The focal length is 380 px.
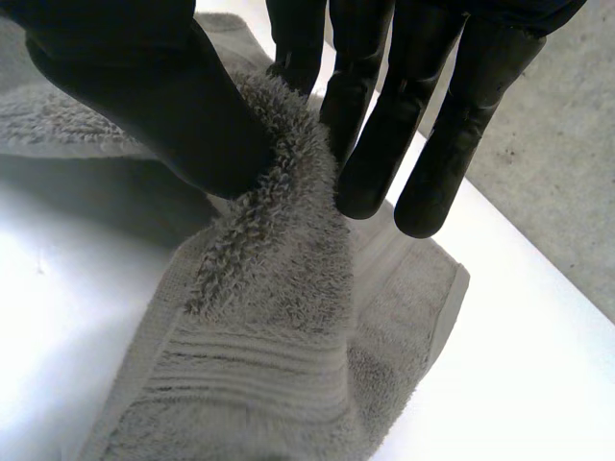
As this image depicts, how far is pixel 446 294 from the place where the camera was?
1.149 feet

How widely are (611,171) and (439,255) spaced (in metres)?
0.335

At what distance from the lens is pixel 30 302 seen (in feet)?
0.585

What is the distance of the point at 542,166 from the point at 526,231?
0.348ft

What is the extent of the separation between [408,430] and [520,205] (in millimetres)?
487

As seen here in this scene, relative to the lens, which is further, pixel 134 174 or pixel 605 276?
pixel 605 276

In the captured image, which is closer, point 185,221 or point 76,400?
point 76,400

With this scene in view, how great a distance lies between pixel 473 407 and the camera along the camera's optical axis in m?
0.286

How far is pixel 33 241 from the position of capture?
0.648 ft

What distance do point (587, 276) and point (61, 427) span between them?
0.672 metres

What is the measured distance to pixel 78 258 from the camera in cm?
20.3

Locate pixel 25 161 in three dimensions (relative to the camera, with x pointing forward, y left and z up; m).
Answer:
(0.226, 0.168, 0.039)

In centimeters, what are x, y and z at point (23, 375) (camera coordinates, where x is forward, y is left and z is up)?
(16.0, 12.0, -6.3)

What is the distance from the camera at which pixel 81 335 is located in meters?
0.180

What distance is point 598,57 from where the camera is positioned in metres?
0.505

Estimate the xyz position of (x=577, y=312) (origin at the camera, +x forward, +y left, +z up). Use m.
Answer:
(0.506, -0.368, -0.115)

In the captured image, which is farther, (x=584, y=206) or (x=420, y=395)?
(x=584, y=206)

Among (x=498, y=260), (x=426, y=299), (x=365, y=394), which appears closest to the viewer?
(x=365, y=394)

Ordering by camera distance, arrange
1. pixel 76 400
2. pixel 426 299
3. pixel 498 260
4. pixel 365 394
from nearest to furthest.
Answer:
pixel 76 400 → pixel 365 394 → pixel 426 299 → pixel 498 260

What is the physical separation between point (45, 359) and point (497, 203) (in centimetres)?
64.1

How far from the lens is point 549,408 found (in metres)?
0.337

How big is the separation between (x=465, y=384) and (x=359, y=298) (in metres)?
0.110

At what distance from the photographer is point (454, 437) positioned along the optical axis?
258 millimetres
